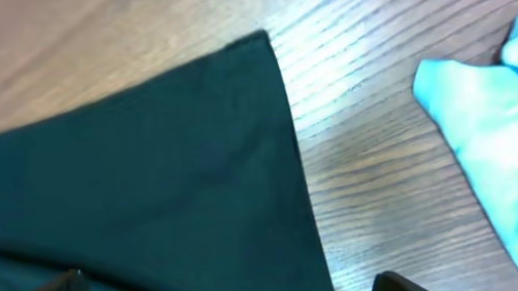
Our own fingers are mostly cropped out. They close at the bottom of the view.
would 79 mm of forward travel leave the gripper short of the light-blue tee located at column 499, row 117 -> yes
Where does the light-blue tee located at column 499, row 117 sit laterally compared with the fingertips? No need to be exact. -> right by 171 mm
